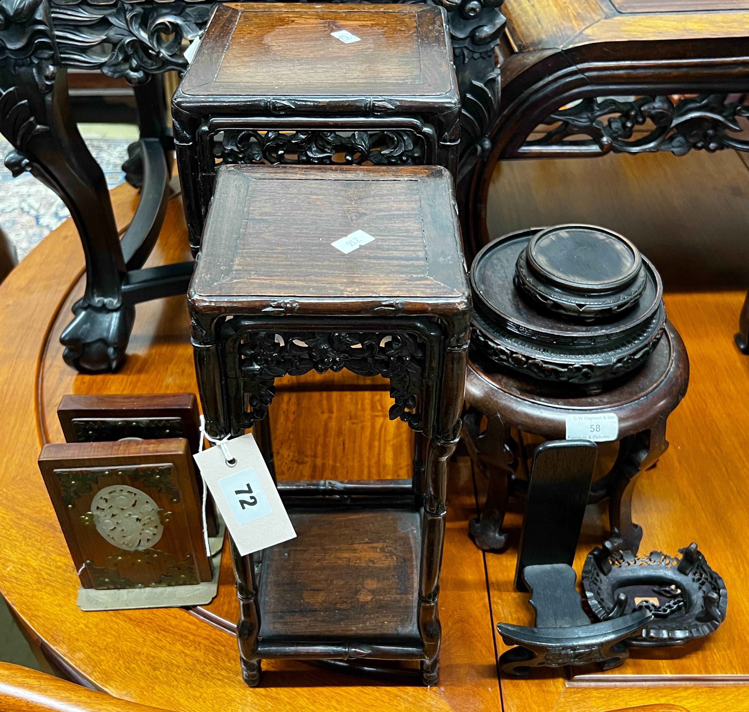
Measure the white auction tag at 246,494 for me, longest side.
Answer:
Estimated 0.086m.
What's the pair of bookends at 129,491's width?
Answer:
0.126m
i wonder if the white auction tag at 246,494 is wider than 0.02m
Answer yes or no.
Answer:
Yes.
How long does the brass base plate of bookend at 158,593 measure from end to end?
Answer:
0.133m, roughly.
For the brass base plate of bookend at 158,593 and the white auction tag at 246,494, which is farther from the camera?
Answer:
The more distant is the brass base plate of bookend.
